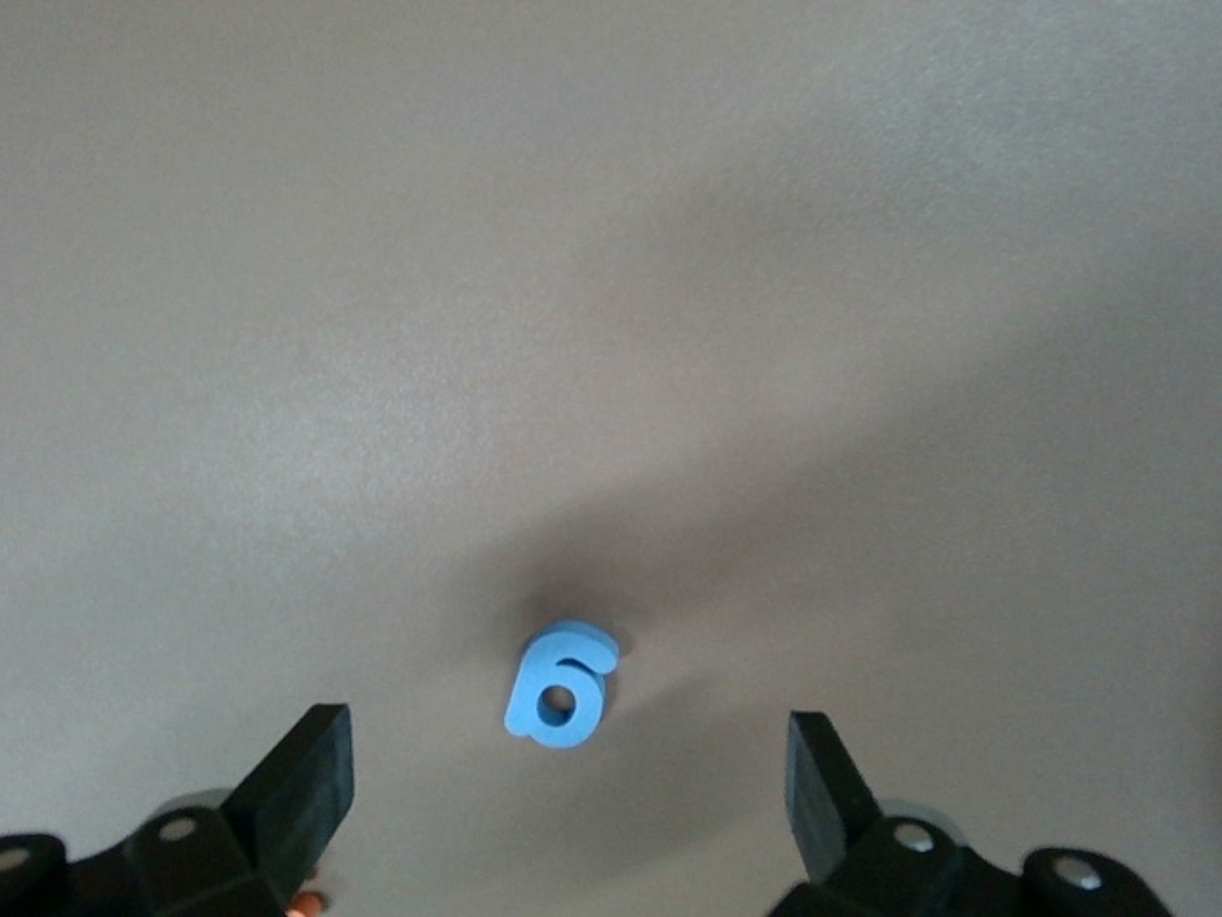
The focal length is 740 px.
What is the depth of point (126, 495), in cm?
19.8
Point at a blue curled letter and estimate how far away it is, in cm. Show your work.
Location: (569, 654)
Edge pixels: (543, 743), (583, 623)
Span in pixels = √((583 - 543)² + (743 - 623)²) = 126 px
Real span ≈ 3.4 cm
Distance = focal length × real span / span in pixels = 740 × 3.4 / 126 = 20.0 cm
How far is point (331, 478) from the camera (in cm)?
19.3
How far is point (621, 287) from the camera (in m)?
0.178
